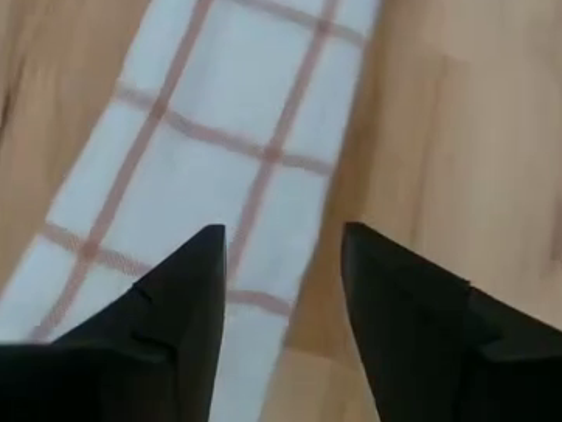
From the hand camera, give the towel at x=255, y=81's vertical offset from the gripper centerline. Answer in mm. Reply in plain English. Jog 8 mm up.
If we only count the gripper's forward direction, how far is the towel at x=255, y=81 from the fingertips? Answer in mm. Reply in plain English. 155 mm.
How far left/right must the TCP travel to sit in line with the towel at x=255, y=81? Answer in mm. Reply in plain English. Should be 5 mm left.
